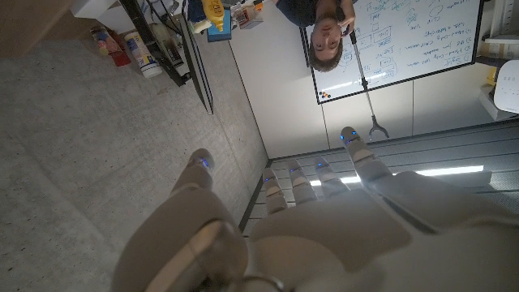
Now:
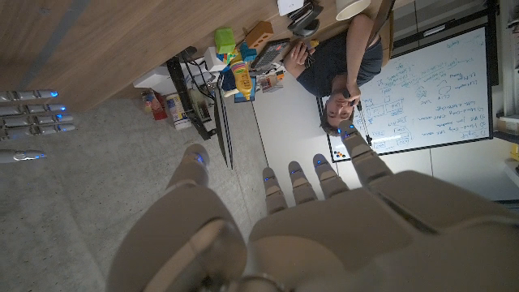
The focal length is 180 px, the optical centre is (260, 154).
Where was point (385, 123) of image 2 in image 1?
[372, 56]
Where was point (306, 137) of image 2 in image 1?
[292, 80]
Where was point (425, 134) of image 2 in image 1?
[410, 64]
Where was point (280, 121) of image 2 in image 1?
[263, 63]
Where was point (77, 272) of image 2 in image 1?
[70, 228]
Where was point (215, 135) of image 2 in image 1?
[190, 80]
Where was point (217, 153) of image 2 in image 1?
[197, 103]
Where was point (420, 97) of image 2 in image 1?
[410, 22]
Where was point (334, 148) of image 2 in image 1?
[319, 87]
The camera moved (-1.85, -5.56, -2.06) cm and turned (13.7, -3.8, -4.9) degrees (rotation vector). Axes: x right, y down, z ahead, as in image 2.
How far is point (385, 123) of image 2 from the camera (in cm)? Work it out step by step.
Same point in image 1: (372, 56)
Lens distortion: small, but non-square pixels can throw off triangulation
Depth ≈ 173.1 cm
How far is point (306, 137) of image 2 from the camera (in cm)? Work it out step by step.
Same point in image 1: (292, 80)
Lens distortion: small, but non-square pixels can throw off triangulation
Depth ≈ 228.1 cm
